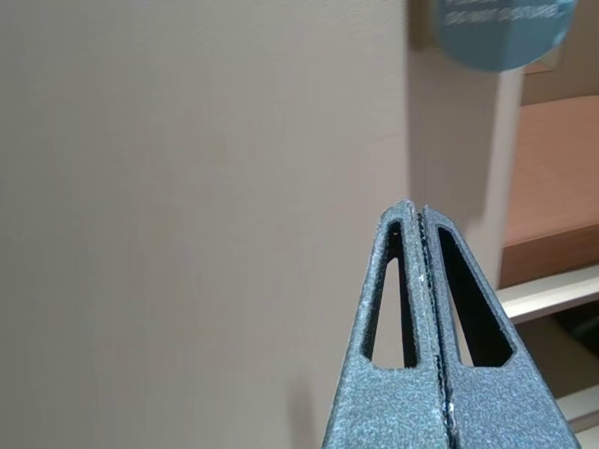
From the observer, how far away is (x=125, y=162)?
1.137 ft

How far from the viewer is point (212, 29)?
317mm

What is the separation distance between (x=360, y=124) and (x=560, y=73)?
0.874 metres

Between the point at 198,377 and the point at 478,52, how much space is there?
1.155 feet

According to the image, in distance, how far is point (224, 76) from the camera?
333 millimetres

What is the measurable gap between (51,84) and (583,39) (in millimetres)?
1050

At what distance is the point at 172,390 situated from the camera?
452 mm

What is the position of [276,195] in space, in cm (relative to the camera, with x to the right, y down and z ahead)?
(-1.6, -2.1, 38.3)

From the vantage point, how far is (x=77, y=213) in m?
0.356

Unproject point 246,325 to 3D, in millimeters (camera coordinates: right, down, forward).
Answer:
(-44, 89, 437)

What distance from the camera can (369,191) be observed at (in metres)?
0.400

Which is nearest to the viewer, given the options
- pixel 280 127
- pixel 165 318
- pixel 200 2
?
pixel 200 2

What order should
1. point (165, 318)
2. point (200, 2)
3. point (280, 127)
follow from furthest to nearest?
1. point (165, 318)
2. point (280, 127)
3. point (200, 2)

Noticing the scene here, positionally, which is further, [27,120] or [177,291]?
[177,291]

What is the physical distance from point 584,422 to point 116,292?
3.089 feet

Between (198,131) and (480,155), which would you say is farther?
(480,155)

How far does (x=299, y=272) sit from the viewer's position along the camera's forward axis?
424 mm

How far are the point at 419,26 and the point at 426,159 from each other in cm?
10.5

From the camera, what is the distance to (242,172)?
14.51 inches

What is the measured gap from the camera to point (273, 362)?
1.535ft

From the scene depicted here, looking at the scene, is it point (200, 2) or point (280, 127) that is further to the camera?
point (280, 127)

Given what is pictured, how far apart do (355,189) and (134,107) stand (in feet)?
0.551

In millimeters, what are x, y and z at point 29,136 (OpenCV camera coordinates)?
(-162, -53, 326)
